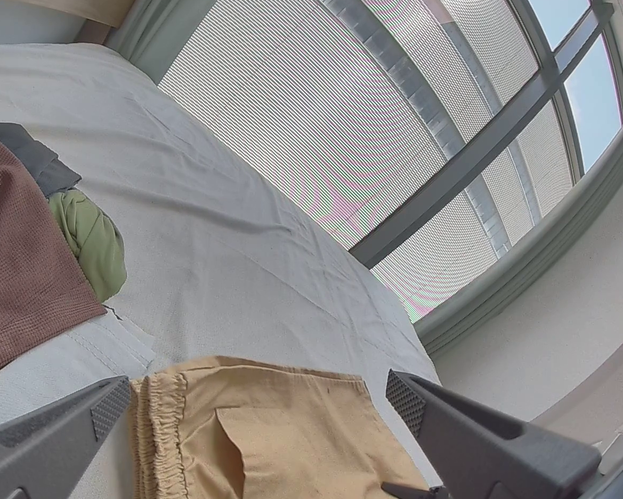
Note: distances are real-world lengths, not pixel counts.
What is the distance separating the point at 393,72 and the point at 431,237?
2.922 ft

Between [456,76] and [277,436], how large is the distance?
1604 mm

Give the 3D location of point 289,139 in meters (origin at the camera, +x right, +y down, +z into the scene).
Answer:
(-0.089, -0.494, 1.184)

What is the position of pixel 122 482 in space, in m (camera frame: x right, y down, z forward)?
(-0.135, 0.187, 0.142)

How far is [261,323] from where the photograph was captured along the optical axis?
1.421ft

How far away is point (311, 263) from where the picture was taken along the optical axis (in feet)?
2.707

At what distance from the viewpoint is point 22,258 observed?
0.461ft

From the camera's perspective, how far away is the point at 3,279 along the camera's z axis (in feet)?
0.401

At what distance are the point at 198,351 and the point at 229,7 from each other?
1.218 meters

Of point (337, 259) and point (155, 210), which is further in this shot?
point (337, 259)

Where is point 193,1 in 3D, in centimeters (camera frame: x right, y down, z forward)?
(-36.8, -87.6, 69.4)

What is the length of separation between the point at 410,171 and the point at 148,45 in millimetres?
1335

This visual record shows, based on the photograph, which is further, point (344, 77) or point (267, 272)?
point (344, 77)

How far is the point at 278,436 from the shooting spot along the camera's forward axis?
10.16 inches

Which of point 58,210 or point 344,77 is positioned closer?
point 58,210

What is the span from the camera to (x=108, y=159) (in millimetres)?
360

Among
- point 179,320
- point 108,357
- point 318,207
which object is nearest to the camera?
point 108,357

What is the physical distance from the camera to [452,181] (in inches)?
54.54

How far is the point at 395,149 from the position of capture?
133.4 cm

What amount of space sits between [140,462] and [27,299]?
0.492 feet

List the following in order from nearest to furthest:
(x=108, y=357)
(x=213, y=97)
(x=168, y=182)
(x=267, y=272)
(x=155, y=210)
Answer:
(x=108, y=357)
(x=155, y=210)
(x=168, y=182)
(x=267, y=272)
(x=213, y=97)

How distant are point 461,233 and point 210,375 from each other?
1680 millimetres

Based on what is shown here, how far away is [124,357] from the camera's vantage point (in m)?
0.194
